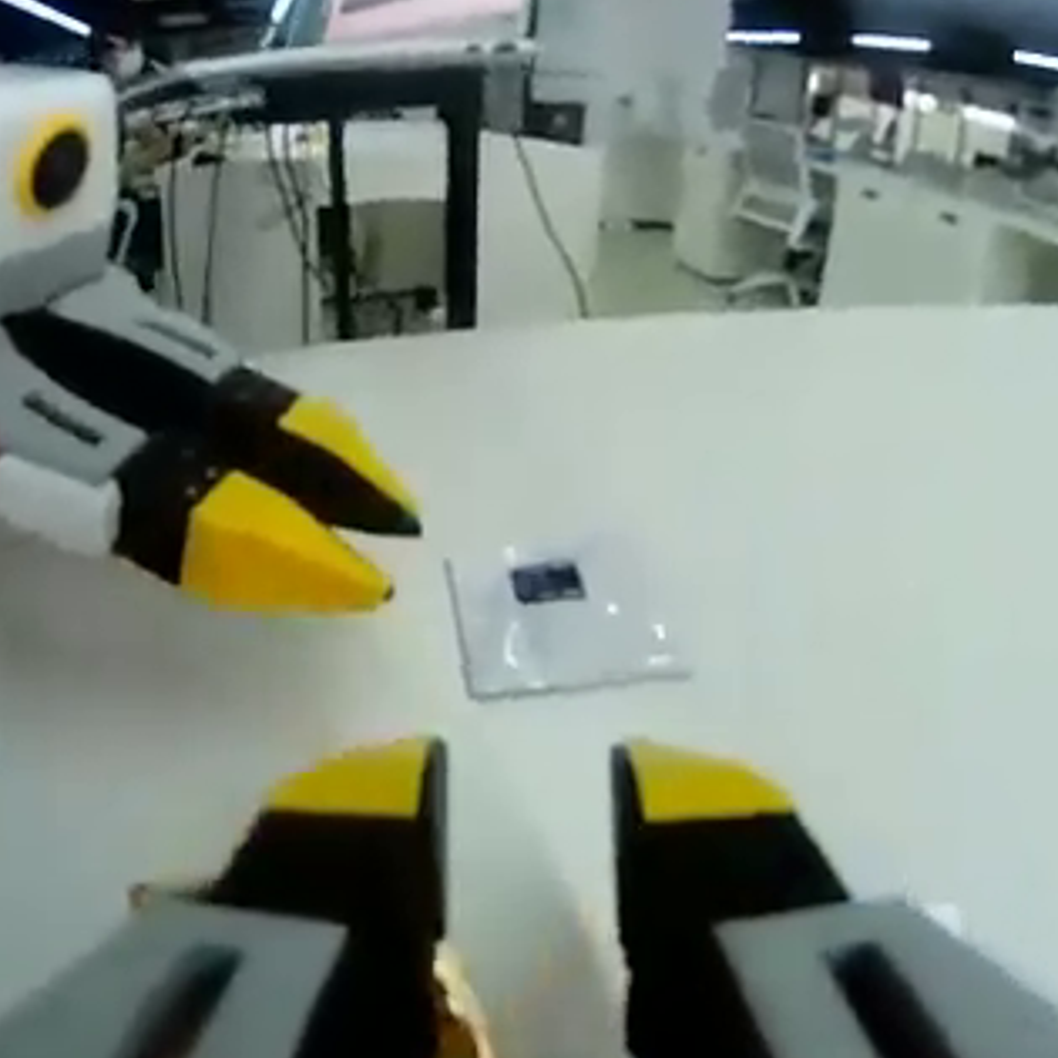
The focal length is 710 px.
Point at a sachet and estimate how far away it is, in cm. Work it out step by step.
Location: (562, 612)
Edge pixels: (454, 629), (671, 600)
Span in pixels = √((671 - 454)² + (629 - 600)²) = 219 px
Real span ≈ 6.8 cm
Distance = focal length · real span / span in pixels = 710 · 6.8 / 219 = 22.0 cm
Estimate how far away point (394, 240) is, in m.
1.869
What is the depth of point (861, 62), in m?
4.520
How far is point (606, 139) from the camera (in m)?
4.279
